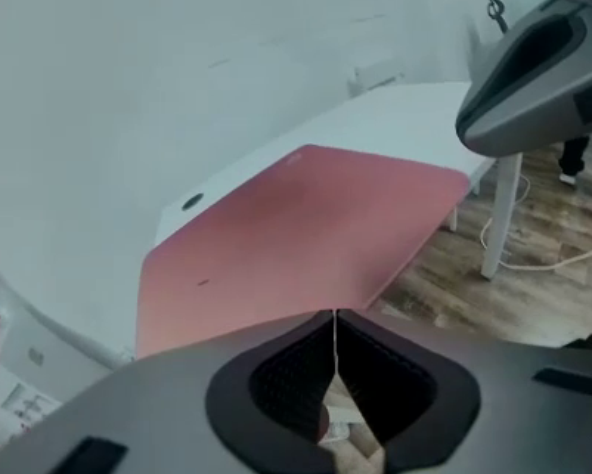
How much farther than pixel (327, 281) is pixel (344, 406) from the camera? Use metres.
=> About 0.532 m.
How much farther than pixel (251, 225) is pixel (200, 161) from the camera? Use metres.
=> About 0.393 m.
How much farther than pixel (248, 242) is pixel (513, 183) from the camera? Use metres.
=> About 0.103 m.
how far away is pixel (513, 183) from pixel (327, 281)
Use metres.
=> My estimate is 0.598 m.
Could you estimate how far pixel (155, 343) is from the camera? Use metres.
=> Roughly 0.242 m from the viewpoint.
Distance between pixel (251, 225) and pixel (200, 161) please
Use metres.
=> Close to 0.534 m.
What's the as-the-crow-flies distance from pixel (344, 406) to pixel (155, 343)? Use metres.
=> roughly 0.794 m
